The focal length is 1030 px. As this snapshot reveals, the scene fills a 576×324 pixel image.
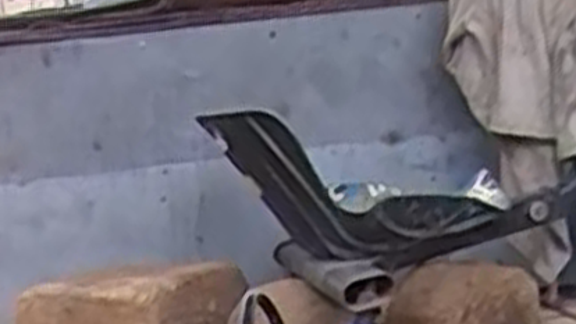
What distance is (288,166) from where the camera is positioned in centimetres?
113.1

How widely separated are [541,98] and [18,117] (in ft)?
2.31

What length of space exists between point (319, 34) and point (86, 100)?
13.49 inches

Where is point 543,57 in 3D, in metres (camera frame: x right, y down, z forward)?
(0.333, -0.137, 1.383)

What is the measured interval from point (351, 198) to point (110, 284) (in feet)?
1.18

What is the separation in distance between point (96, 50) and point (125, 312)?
0.44 meters

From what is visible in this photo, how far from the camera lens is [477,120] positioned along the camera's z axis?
57.18 inches

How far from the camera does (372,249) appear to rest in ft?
3.76

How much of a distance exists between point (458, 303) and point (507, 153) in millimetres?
374

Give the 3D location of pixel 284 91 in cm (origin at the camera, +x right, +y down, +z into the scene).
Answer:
(-0.5, -10.2, 149.2)

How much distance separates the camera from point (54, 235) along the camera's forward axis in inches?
54.81

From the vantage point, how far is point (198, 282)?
1.23m

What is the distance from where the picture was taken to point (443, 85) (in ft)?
4.97

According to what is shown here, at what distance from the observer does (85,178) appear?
140.3cm

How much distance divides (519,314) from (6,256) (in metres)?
0.70

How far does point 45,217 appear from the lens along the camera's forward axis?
1395 millimetres

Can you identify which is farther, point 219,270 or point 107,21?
point 107,21

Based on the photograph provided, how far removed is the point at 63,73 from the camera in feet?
4.75

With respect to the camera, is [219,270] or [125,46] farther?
[125,46]

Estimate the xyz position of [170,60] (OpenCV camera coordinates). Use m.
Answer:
(-0.167, -0.144, 1.459)
